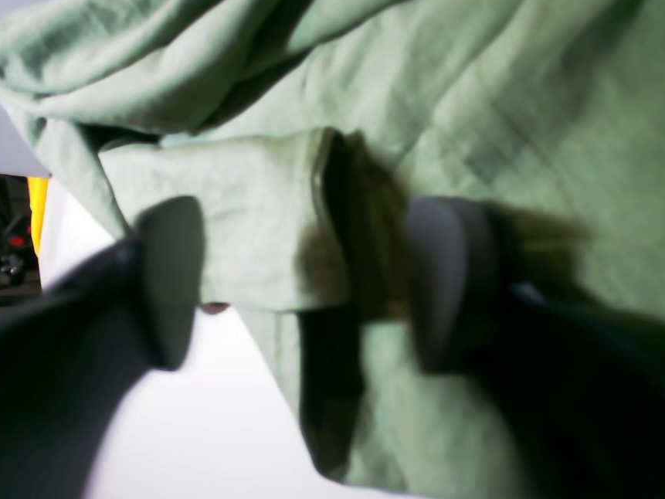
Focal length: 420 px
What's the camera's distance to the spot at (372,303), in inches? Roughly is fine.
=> That's 5 in.
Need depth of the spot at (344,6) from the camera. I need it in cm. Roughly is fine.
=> Estimated at 14 cm.
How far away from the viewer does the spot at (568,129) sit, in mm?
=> Somewhere near 100 mm.
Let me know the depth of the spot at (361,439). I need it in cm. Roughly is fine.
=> Around 13 cm.
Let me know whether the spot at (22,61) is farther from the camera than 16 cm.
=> yes
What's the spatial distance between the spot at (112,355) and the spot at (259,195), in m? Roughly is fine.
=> Approximately 0.09 m.
